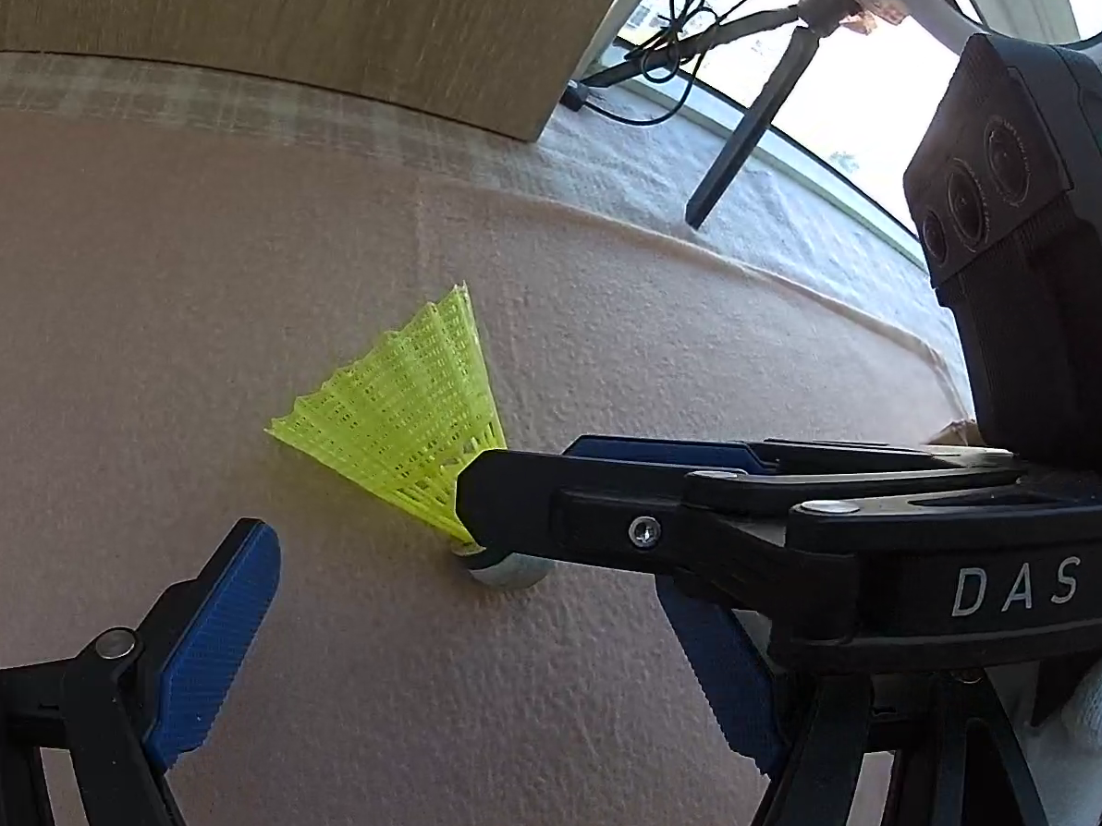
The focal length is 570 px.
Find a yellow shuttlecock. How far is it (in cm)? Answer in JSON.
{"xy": [400, 418], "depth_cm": 12.6}
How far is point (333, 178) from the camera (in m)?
0.211
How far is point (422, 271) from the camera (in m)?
0.206
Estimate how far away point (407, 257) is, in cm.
20.6
